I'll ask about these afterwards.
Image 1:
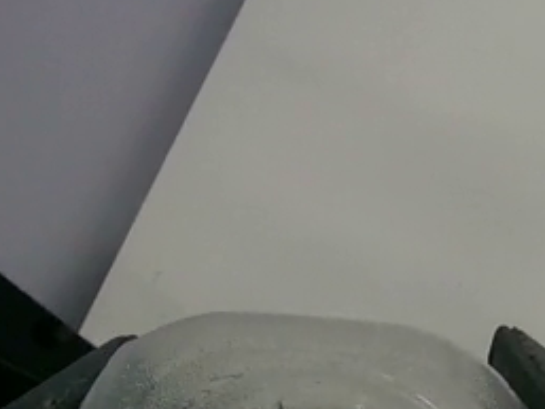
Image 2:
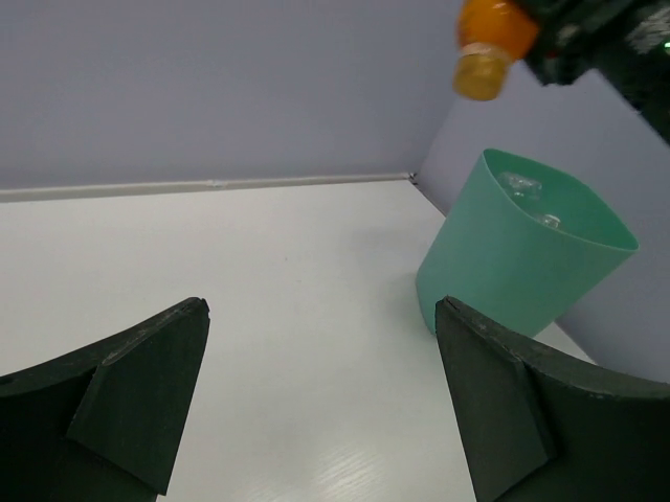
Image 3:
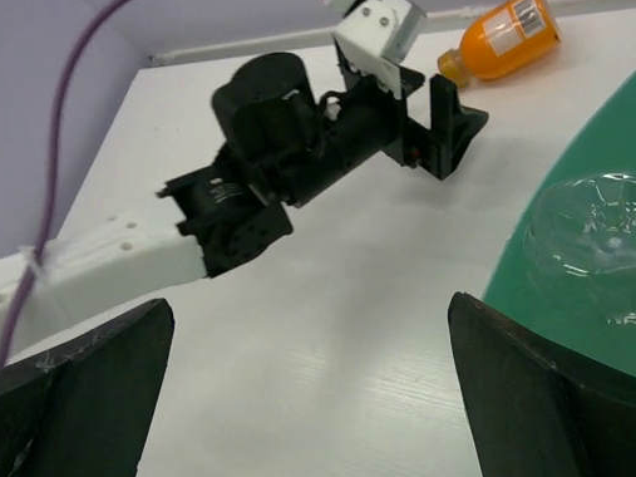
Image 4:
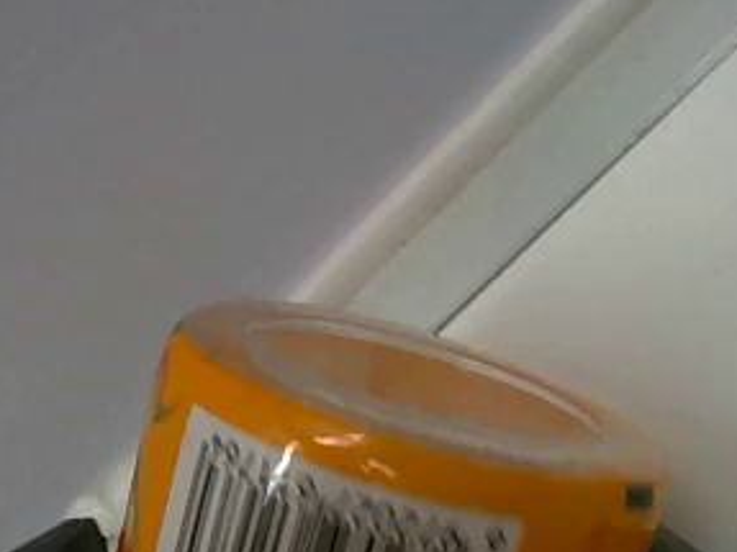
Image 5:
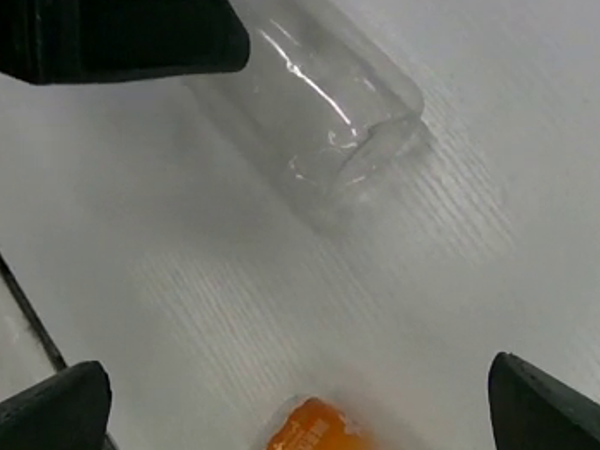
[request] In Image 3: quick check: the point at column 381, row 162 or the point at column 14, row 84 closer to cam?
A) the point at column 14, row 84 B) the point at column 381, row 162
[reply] B
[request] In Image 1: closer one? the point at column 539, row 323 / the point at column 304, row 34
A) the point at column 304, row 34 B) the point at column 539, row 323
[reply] B
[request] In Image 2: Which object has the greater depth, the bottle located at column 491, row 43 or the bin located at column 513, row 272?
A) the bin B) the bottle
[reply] A
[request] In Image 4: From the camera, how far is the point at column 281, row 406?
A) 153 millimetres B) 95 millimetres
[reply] B
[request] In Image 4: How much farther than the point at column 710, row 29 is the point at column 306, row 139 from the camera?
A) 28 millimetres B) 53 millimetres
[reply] A
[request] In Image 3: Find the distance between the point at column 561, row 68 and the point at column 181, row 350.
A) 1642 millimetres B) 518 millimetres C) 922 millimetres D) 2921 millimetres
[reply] B
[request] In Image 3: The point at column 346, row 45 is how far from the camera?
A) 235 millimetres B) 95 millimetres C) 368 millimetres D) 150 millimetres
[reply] C
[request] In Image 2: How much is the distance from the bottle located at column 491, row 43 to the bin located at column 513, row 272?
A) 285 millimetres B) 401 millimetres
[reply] A
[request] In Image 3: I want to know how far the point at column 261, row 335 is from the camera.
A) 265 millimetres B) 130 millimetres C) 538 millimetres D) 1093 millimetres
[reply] C
